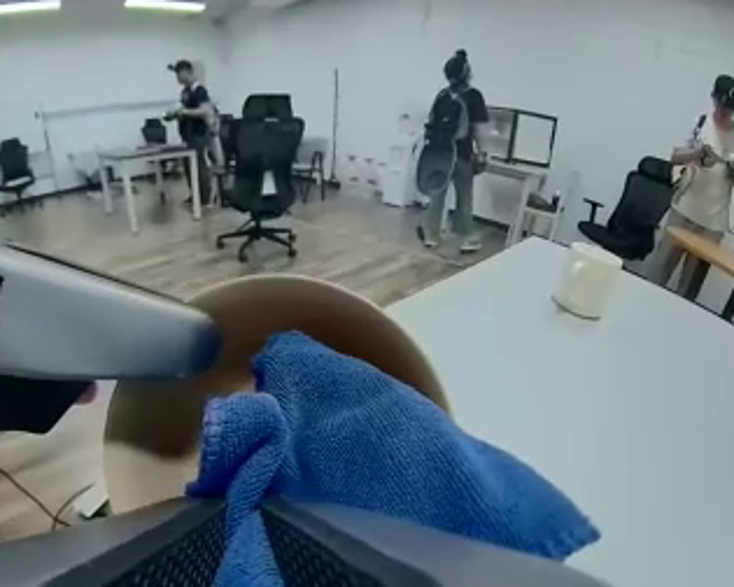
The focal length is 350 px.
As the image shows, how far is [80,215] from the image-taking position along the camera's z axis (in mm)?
3226

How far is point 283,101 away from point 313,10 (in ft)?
11.22

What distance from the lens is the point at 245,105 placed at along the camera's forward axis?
2004 millimetres

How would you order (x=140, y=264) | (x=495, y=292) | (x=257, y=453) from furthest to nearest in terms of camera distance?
(x=140, y=264)
(x=495, y=292)
(x=257, y=453)

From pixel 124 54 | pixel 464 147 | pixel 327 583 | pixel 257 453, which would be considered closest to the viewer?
pixel 327 583

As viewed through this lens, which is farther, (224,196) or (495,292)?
(224,196)

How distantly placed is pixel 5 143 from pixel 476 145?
5524 mm

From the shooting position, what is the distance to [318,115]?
15.552ft

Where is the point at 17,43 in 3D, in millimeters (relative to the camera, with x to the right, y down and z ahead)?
(-4271, -3625, 2663)

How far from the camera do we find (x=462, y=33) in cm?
345.2

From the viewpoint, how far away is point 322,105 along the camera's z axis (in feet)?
15.28

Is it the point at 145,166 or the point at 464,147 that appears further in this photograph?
the point at 145,166

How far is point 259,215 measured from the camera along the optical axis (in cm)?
241.6

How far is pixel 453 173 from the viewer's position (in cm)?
297.0

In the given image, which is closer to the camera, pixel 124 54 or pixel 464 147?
pixel 464 147

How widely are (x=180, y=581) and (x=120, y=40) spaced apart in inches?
247.80

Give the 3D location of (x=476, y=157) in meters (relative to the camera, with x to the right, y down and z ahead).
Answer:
(0.914, -1.087, 2.895)

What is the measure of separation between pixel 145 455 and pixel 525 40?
14.026ft

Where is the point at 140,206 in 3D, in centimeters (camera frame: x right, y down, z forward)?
(-262.9, -112.3, 358.6)

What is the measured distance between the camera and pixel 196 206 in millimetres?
3251

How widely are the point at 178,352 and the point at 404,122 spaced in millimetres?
4555

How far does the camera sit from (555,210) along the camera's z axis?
3101 millimetres

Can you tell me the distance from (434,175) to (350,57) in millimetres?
2455
